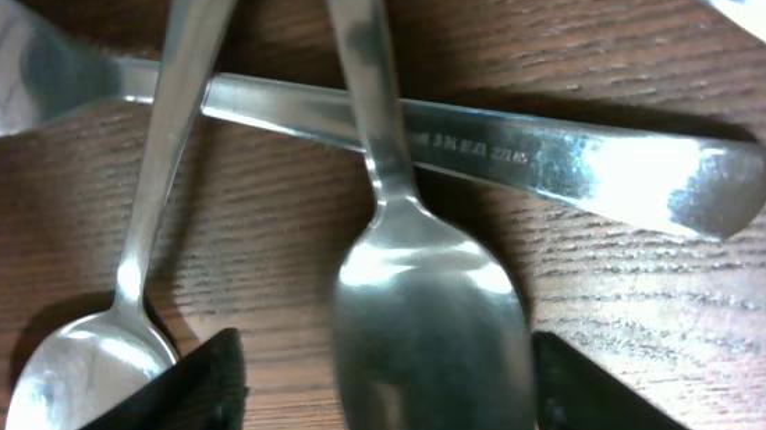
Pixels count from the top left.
Input: What's the planar correction from the current tool axis to the spoon @ [431, 337] (m)? Format: JSON Positive means right and up.
Output: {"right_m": 0.009, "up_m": 0.007}
